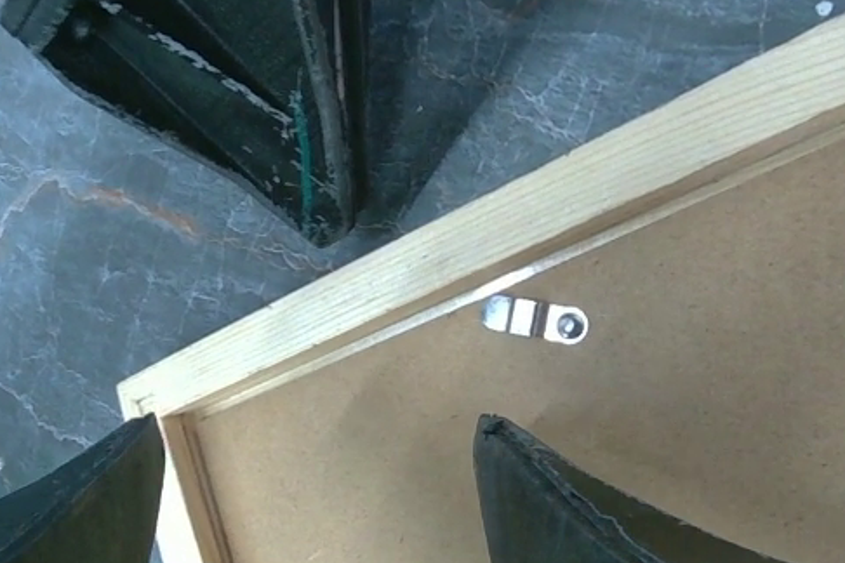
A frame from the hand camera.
(1) Would lining up on the small metal clip at [531, 318] mean heading right?
(A) Yes
(B) No
Solution: (A)
(2) how far in front of the tool tip is the small metal clip at [531, 318], along the approach
Solution: 0.027 m
